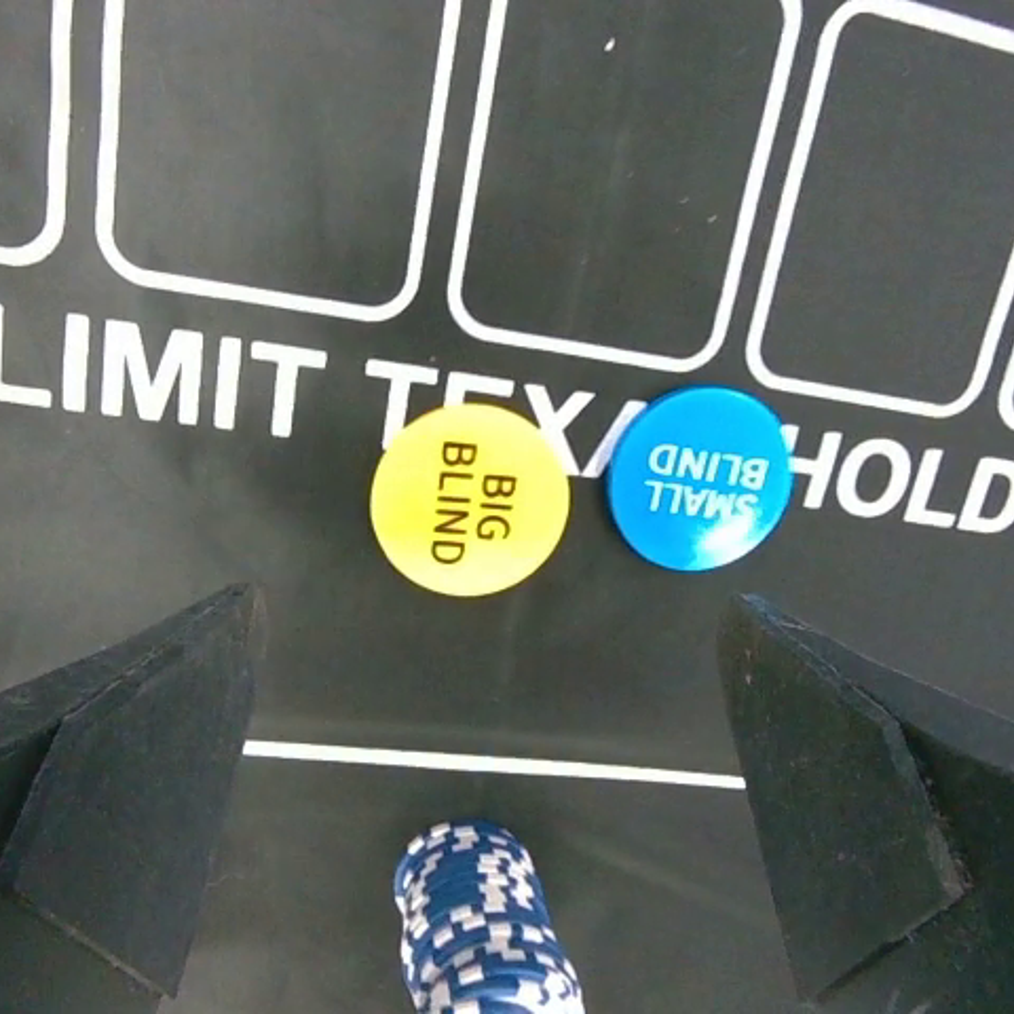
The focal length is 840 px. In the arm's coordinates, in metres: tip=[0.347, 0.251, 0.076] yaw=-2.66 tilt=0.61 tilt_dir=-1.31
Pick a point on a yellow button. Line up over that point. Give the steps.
Yellow button: at (472, 495)
Where the gripper would land: (455, 509)
Error right in the picture ≈ 0.005 m
Error up in the picture ≈ 0.004 m
Picture right, in the arm's axes = (cos(yaw), sin(yaw)) = (cos(-2.66), sin(-2.66)) = (-0.886, -0.463)
Picture up, in the arm's axes = (-sin(yaw), cos(yaw)) = (0.463, -0.886)
Move = error right · picture right + error up · picture up = 0.005 · (-0.886, -0.463) + 0.004 · (0.463, -0.886) = (-0.003, -0.006) m
New position = tip + move = (0.347, 0.251) + (-0.003, -0.006) = (0.344, 0.245) m
Distance to move = √((-0.003)² + (-0.006)²) = 0.007 m
Lined up before moving (within 0.02 m)? 0.007 < 0.02, so yes
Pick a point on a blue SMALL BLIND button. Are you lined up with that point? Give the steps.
Blue SMALL BLIND button: at (702, 465)
Where the gripper would land: (455, 509)
Error right in the picture ≈ 0.065 m
Error up in the picture ≈ 0.010 m
Picture right, in the arm's axes = (cos(yaw), sin(yaw)) = (cos(-2.66), sin(-2.66)) = (-0.886, -0.463)
Picture up, in the arm's axes = (-sin(yaw), cos(yaw)) = (0.463, -0.886)
Move = error right · picture right + error up · picture up = 0.065 · (-0.886, -0.463) + 0.010 · (0.463, -0.886) = (-0.053, -0.039) m
New position = tip + move = (0.347, 0.251) + (-0.053, -0.039) = (0.294, 0.212) m
Distance to move = √((-0.053)² + (-0.039)²) = 0.066 m
Lined up (within 0.02 m)? 0.066 ≥ 0.02, so no
